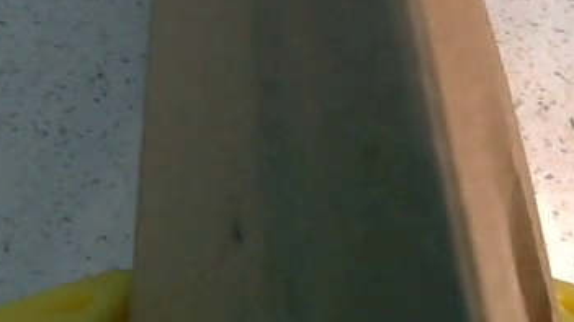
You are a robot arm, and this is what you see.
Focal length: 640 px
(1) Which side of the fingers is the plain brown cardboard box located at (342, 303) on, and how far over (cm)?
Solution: Looks like 0.2cm to the right.
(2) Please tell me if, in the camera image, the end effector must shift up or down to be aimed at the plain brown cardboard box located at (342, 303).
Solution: It's up.
